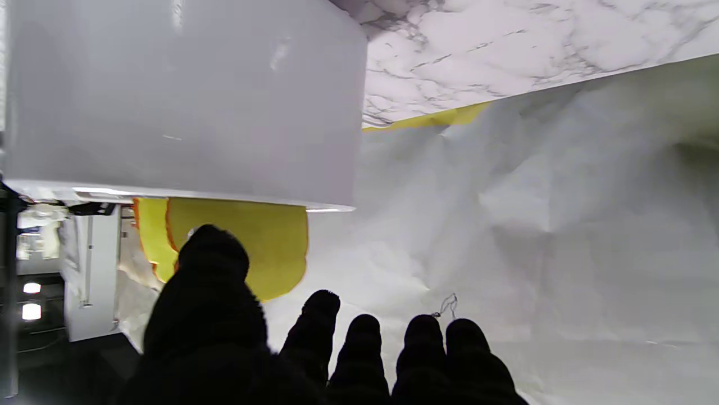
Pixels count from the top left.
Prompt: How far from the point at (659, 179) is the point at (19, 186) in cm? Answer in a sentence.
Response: They're about 79.4cm apart.

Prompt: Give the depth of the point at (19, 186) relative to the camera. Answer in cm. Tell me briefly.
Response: Roughly 13.6cm.

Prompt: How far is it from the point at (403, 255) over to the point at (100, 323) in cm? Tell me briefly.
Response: About 427.0cm, straight-line.

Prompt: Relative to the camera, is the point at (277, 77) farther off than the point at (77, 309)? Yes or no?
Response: no

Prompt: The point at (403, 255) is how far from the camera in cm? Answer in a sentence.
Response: Its depth is about 82.0cm.

